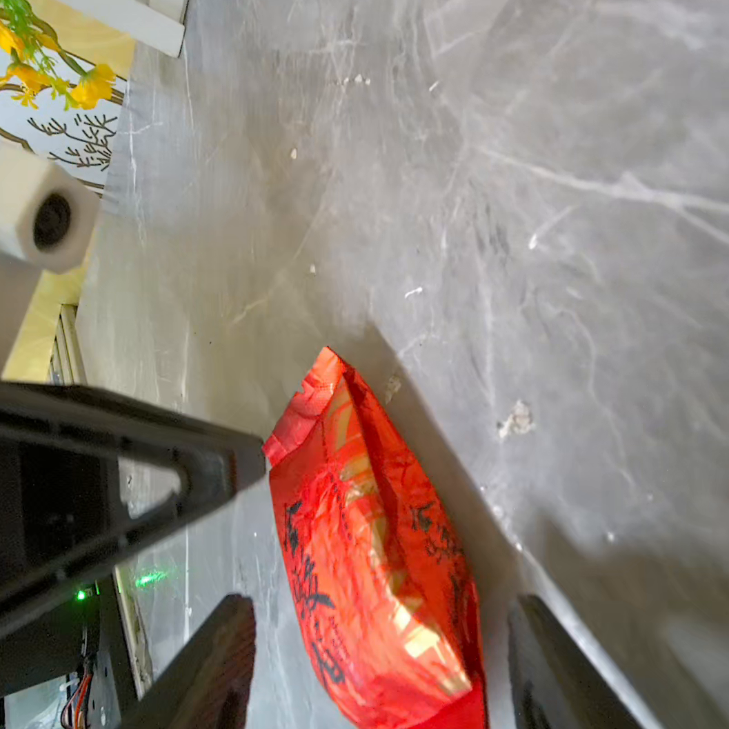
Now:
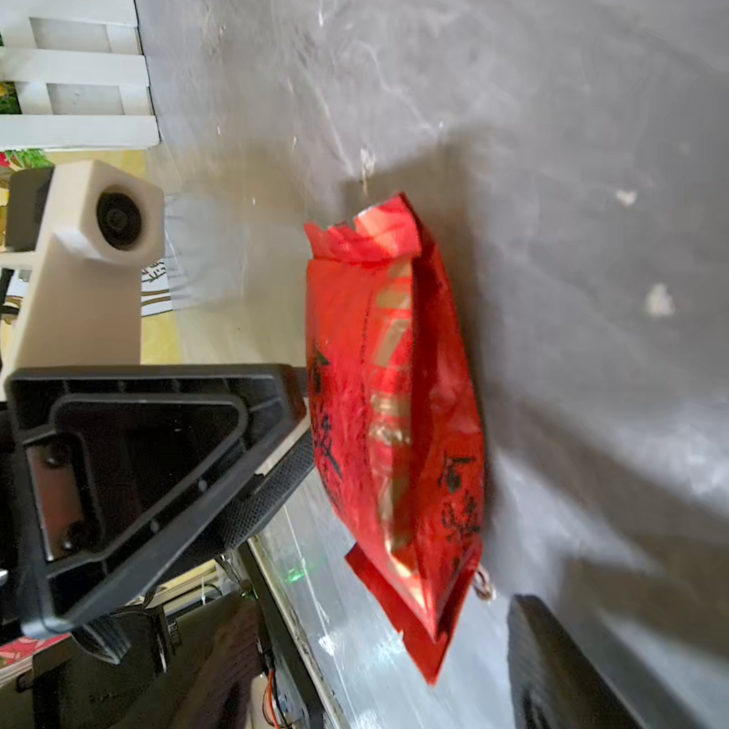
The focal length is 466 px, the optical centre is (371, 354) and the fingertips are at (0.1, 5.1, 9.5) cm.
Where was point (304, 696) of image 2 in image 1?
[121, 699]
